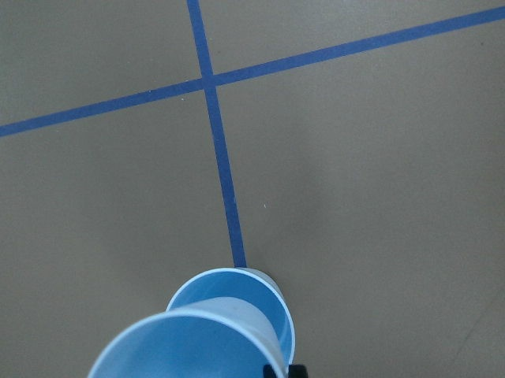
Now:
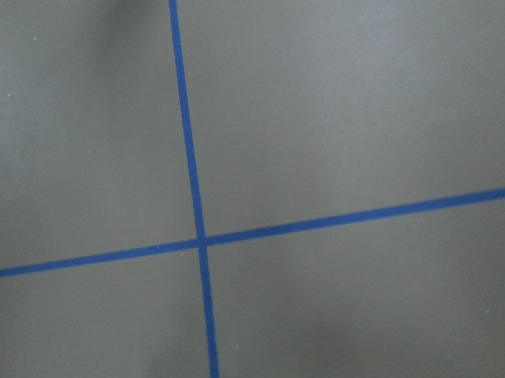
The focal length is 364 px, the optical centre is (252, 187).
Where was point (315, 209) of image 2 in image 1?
[359, 26]
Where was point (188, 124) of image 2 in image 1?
out of view
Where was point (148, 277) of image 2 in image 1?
[138, 133]
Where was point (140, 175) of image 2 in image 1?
[119, 4]
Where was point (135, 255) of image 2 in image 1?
[118, 107]
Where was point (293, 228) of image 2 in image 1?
[332, 52]
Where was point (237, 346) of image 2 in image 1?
[264, 208]
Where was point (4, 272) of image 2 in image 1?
out of view
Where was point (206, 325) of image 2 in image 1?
[221, 186]
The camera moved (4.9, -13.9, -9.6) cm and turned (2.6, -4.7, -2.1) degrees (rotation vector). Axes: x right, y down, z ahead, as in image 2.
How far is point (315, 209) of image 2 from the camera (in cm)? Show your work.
In image 1: (359, 26)
Lens distortion: small
Without the rotation = (359, 26) rotated by (-2.6, 4.7, 2.1) degrees = (396, 46)
Shift in y = 46 - 209 = -163 px
Pixels from centre = 46 - 187 = -141 px
Depth = (focal length · move down - pixels from centre · move ahead) / shift = (364 · (-13.9) - (-141) · (-9.6)) / (-163) = (-5059.6 - 1353.6) / (-163) = -6413.2 / (-163) = 39.3 cm
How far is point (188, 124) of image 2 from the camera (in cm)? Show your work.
In image 1: out of view, so can't triangulate
Depth ≈ 43.5 cm
